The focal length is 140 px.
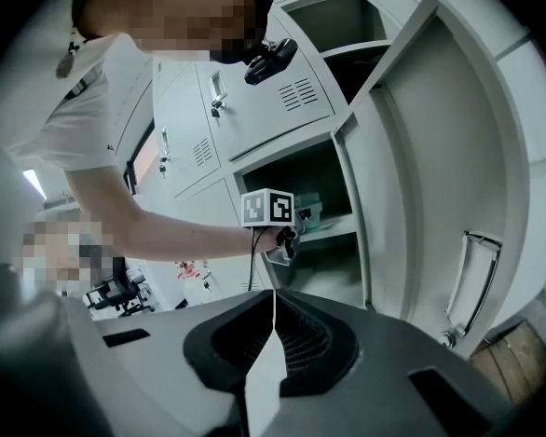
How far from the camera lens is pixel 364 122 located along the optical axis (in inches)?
5.42

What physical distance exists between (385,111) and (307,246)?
62.2 centimetres

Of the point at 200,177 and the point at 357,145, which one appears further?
the point at 200,177

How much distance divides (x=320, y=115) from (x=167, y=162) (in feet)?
1.638

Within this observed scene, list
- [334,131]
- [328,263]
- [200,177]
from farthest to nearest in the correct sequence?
[328,263], [200,177], [334,131]

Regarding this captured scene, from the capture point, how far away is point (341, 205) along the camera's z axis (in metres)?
0.524

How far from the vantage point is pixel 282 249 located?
31.7cm

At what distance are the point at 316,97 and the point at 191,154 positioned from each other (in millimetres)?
358

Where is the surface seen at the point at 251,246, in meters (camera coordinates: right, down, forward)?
(-0.043, 0.054, 0.270)

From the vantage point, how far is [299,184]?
2.087 feet

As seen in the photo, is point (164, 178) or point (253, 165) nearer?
point (253, 165)

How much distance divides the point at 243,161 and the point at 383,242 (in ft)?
1.063

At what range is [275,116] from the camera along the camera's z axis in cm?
25.9

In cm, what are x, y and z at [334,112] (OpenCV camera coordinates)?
(11.6, -20.2, 21.9)

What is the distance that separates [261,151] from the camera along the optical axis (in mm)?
291

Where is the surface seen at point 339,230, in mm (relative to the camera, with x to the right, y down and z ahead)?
(163, 29, 326)

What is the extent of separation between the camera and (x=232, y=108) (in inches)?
11.18

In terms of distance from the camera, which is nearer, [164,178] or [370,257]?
[370,257]

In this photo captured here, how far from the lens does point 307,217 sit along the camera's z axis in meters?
0.319

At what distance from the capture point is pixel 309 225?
1.190 ft

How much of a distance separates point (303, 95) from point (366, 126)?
16.9cm

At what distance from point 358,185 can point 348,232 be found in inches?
4.90

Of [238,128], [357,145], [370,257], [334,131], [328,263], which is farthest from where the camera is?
[328,263]
